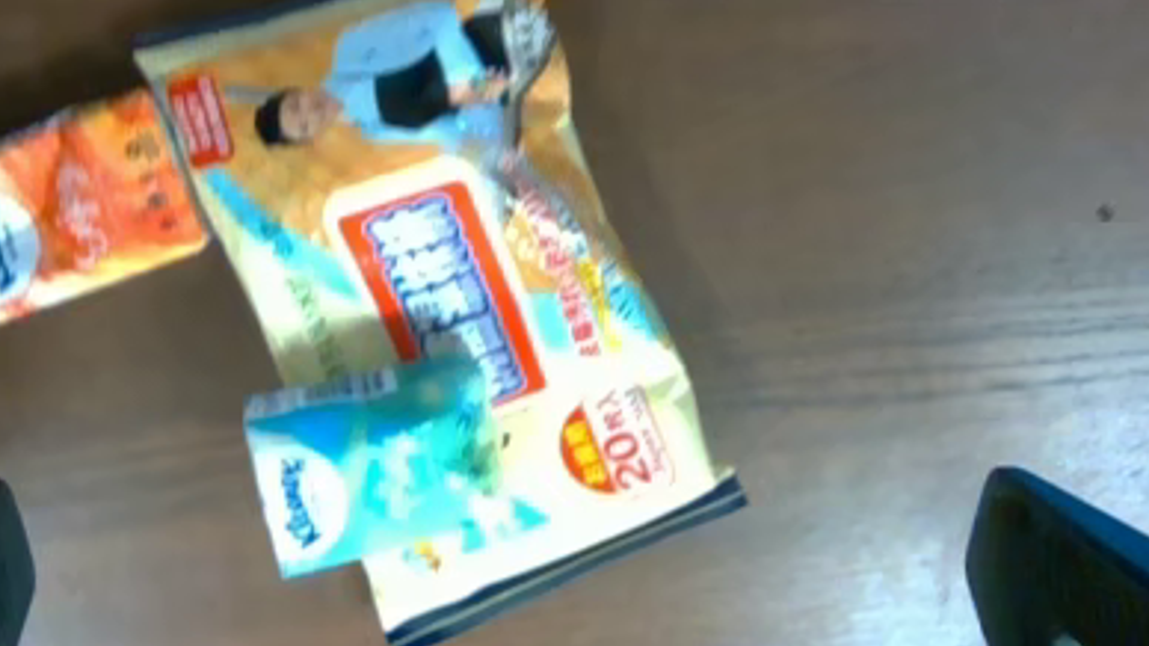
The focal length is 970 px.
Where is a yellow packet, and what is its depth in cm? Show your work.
Position in the image: (368, 108)
Edges: (275, 350), (598, 211)
Span in pixels = sqrt((598 - 275)^2 + (350 - 211)^2) = 352 px
Real span: about 11.5 cm
Distance from the camera = focal length * real span / span in pixels = 970 * 11.5 / 352 = 31.7 cm
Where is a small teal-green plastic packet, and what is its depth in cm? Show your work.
Position in the image: (374, 443)
Edges: (262, 489), (493, 436)
Span in pixels = sqrt((493 - 262)^2 + (489 - 436)^2) = 237 px
Real span: about 7.1 cm
Distance from the camera = focal length * real span / span in pixels = 970 * 7.1 / 237 = 29.1 cm
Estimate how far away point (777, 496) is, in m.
0.366
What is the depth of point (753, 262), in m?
0.351
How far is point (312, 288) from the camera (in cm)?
30.7
